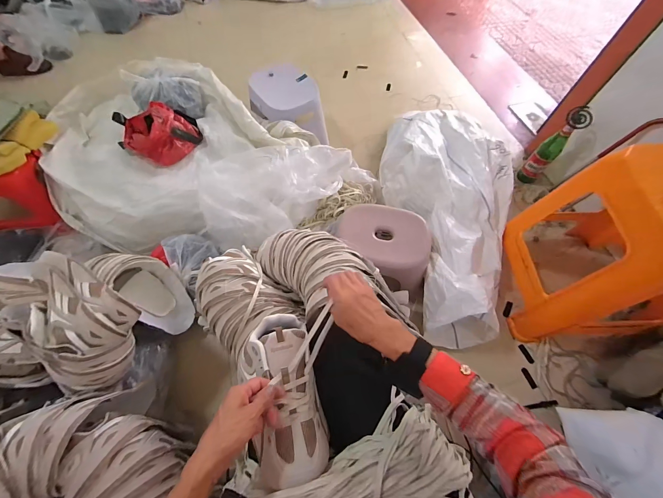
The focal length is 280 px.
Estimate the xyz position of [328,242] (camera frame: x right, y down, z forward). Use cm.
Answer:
(-0.6, -1.6, 66.6)

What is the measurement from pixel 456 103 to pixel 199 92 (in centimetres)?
118.0

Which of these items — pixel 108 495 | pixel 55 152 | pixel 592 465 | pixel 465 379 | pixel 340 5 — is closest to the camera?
pixel 465 379

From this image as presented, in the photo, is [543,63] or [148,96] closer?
[148,96]

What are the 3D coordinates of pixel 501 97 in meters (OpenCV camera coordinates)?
(0.946, -0.840, 1.572)

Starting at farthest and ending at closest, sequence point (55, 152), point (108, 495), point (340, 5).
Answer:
point (340, 5) → point (55, 152) → point (108, 495)

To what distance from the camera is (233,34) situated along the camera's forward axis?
5.744 ft

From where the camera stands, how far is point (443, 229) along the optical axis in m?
0.880

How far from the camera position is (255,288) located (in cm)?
62.8

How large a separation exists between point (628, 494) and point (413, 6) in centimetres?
261.5

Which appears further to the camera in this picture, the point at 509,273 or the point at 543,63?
the point at 543,63

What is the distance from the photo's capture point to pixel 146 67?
115.0 centimetres

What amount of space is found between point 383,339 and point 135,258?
0.747m

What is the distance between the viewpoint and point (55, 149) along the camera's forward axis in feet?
3.166

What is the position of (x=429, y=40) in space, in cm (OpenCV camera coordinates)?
(57.2, -121.4, 164.9)

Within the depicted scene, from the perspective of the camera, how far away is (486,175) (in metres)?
0.923

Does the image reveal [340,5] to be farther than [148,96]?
Yes

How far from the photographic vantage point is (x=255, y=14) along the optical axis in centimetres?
178.0

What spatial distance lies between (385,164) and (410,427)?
3.002 feet

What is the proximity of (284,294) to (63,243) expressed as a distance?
0.885 m

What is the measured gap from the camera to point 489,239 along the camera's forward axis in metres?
0.891

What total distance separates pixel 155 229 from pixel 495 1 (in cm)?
270.2

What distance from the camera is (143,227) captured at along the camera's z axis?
914 millimetres
